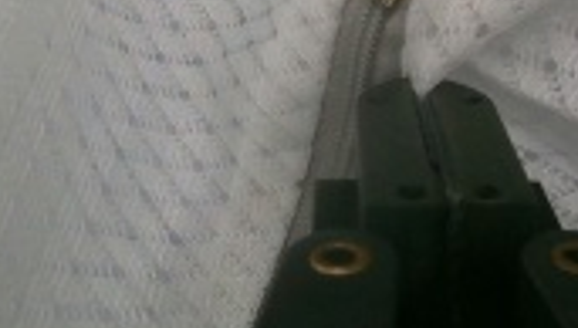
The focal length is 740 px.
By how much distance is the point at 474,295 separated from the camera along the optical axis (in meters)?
0.074

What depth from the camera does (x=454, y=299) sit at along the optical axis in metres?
0.075

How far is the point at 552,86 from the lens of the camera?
4.20 inches

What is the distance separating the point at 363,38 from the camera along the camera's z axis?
0.101 meters

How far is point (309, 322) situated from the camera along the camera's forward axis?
63 millimetres

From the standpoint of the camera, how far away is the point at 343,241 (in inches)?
2.78
